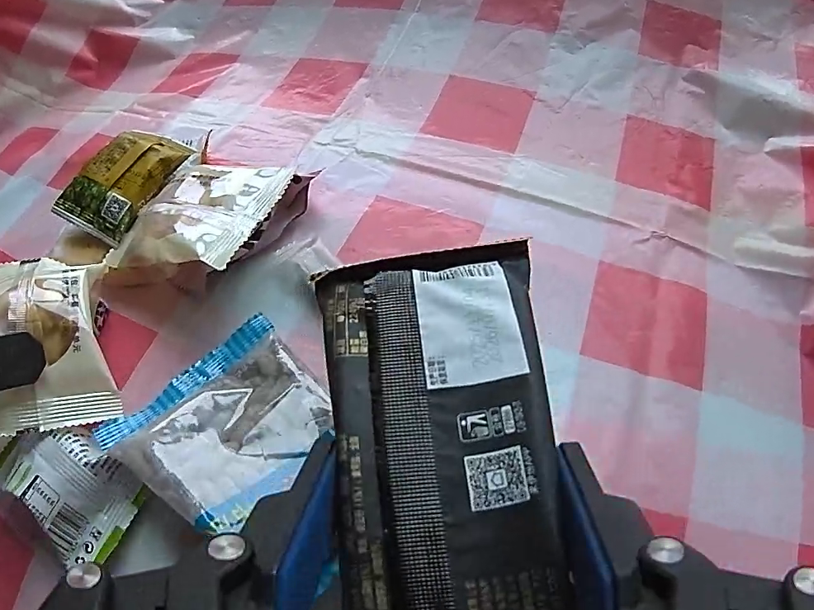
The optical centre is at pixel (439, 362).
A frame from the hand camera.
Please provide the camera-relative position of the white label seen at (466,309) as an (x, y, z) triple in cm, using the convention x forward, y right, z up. (13.1, 0.5, 0.3)
